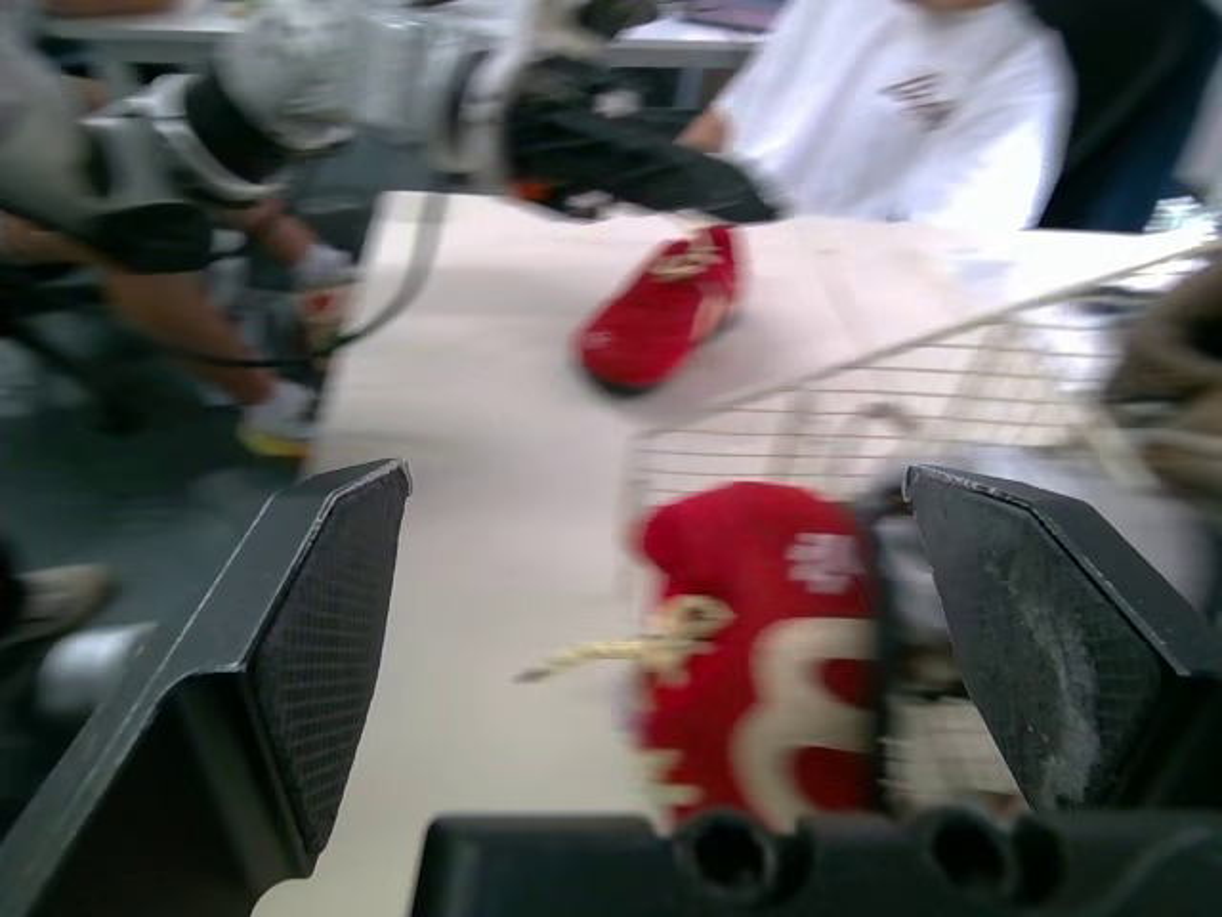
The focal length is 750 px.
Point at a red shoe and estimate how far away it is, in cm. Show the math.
Position in the image: (680, 300)
Endpoints: (638, 280), (702, 343)
Size in the image = sqrt((702 - 638)^2 + (343 - 280)^2) = 90 px
Real size: about 6.0 cm
Depth = focal length * real size / size in the image = 750 * 6.0 / 90 = 50.0 cm
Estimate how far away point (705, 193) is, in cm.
31.1
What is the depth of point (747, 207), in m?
0.315
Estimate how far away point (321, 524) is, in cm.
7.3
